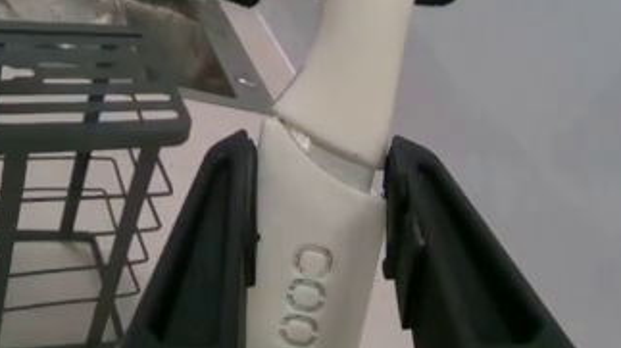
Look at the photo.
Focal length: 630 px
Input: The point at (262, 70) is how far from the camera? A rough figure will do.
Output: 33 inches
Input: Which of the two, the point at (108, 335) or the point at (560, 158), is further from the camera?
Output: The point at (560, 158)
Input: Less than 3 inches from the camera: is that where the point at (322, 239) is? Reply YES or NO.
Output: NO
